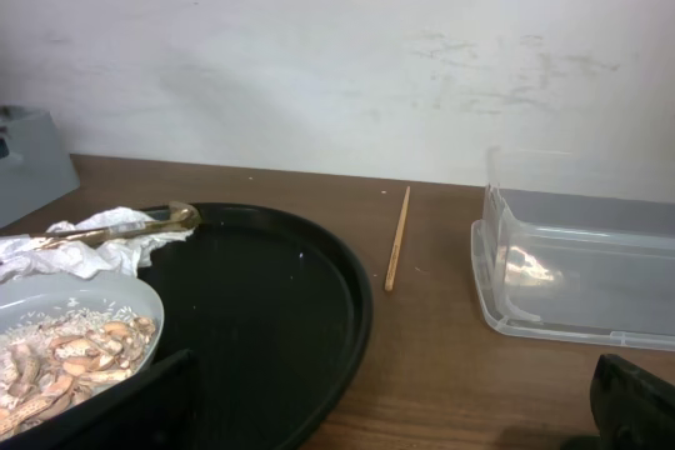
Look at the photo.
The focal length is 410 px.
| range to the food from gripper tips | 31 centimetres. |
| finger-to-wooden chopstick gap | 45 centimetres. |
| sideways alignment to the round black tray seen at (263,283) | Left: 13 centimetres. |
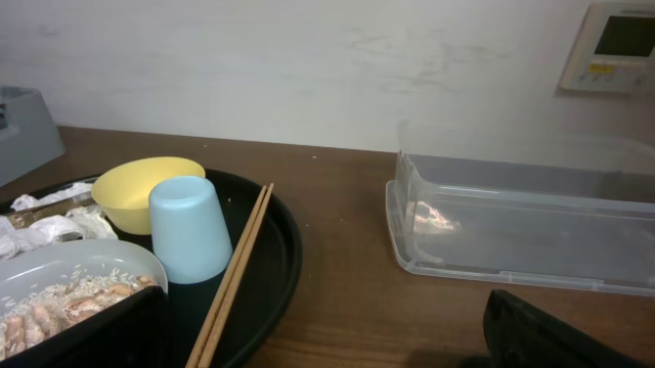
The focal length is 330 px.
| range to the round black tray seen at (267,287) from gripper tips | 24 centimetres. |
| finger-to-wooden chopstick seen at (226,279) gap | 24 centimetres. |
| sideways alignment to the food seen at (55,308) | Left: 22 centimetres. |
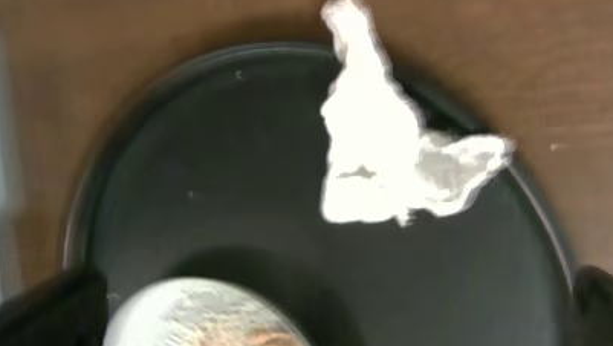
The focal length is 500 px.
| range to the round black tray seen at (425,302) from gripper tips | 23 centimetres. |
